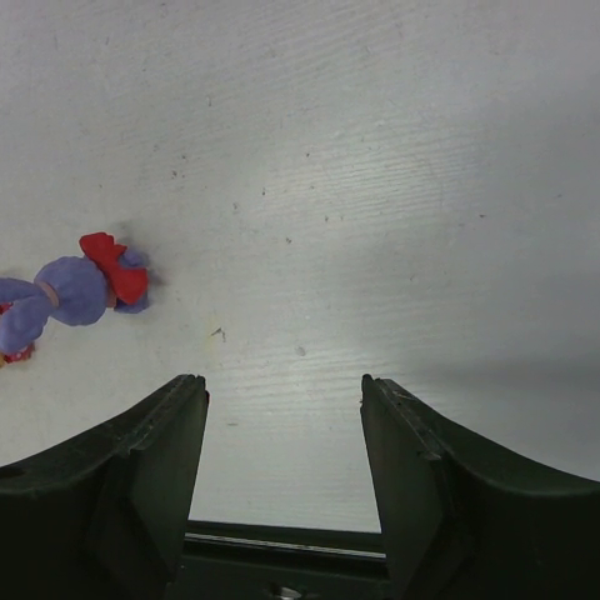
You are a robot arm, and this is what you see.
Is the red bow in the direction the gripper goes when it moves right in the camera image? Answer: no
Pushing the red bow from its left side in the image, would it travel toward the edge or the middle of the photo? Answer: the middle
